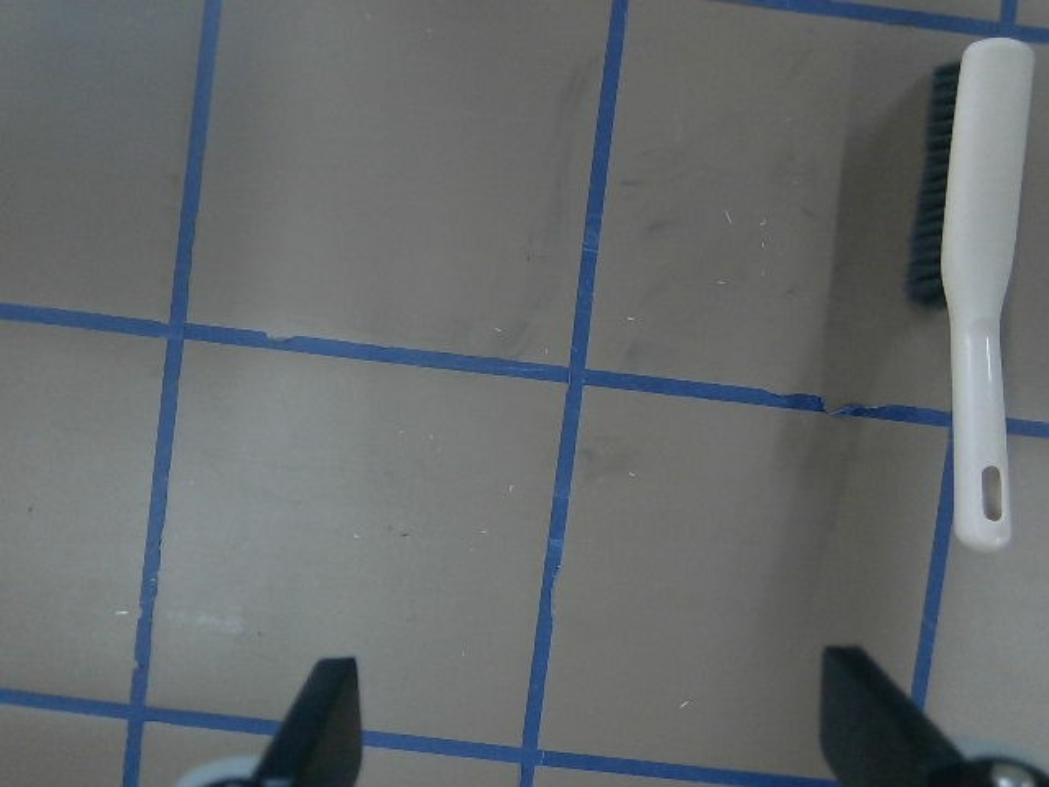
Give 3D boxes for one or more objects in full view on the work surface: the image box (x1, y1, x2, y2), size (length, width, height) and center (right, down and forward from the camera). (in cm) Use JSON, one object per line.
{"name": "white brush", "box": [941, 38, 1034, 551], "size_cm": [26.4, 3.8, 8.9], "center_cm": [24.4, -5.7, 41.8]}

